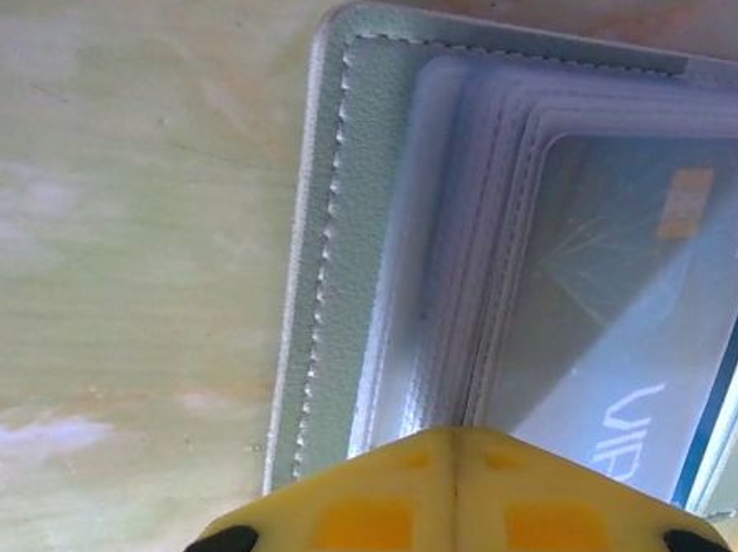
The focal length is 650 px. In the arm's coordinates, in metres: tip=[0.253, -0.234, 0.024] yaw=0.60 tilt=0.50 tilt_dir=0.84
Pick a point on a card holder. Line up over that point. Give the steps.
Card holder: at (455, 297)
Spot straight below the gripper: (456, 421)
Error right in the image ≈ -0.001 m
Error up in the image ≈ 0.023 m
Image right, in the arm's axes = (cos(yaw), sin(yaw)) = (cos(0.60), sin(0.60)) = (0.825, 0.565)
Image up, in the arm's axes = (-sin(yaw), cos(yaw)) = (-0.565, 0.825)
Move = error right * image right + error up * image up = -0.001 * (0.825, 0.565) + 0.023 * (-0.565, 0.825) = (-0.014, 0.018) m
Target = tip + move = (0.253, -0.234) + (-0.014, 0.018) = (0.239, -0.216) m
Distance to move = sqrt((-0.014)^2 + 0.018^2) = 0.023 m
Lined up to begin with (within 0.02 m)? 0.023 >= 0.02, so no
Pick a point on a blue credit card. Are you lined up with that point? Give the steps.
Blue credit card: at (654, 242)
Spot straight below the gripper: (456, 421)
Error right in the image ≈ 0.029 m
Error up in the image ≈ 0.025 m
Image right, in the arm's axes = (cos(yaw), sin(yaw)) = (cos(0.60), sin(0.60)) = (0.825, 0.565)
Image up, in the arm's axes = (-sin(yaw), cos(yaw)) = (-0.565, 0.825)
Move = error right * image right + error up * image up = 0.029 * (0.825, 0.565) + 0.025 * (-0.565, 0.825) = (0.010, 0.037) m
Target = tip + move = (0.253, -0.234) + (0.010, 0.037) = (0.263, -0.197) m
Distance to move = sqrt(0.010^2 + 0.037^2) = 0.038 m
Lined up (within 0.02 m)? 0.038 >= 0.02, so no
